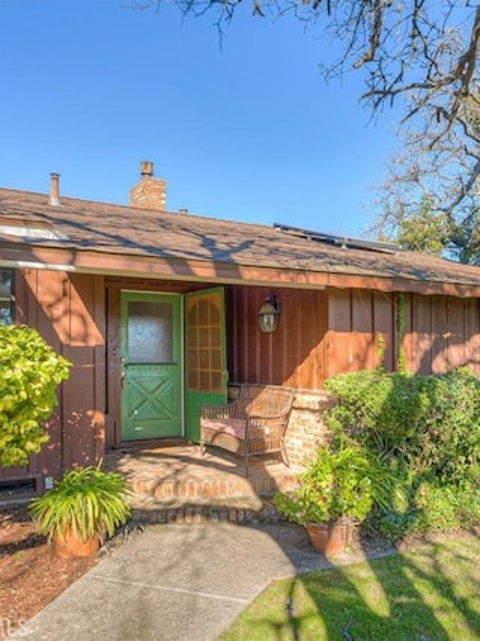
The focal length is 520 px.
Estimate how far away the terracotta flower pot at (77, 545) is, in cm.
403.9
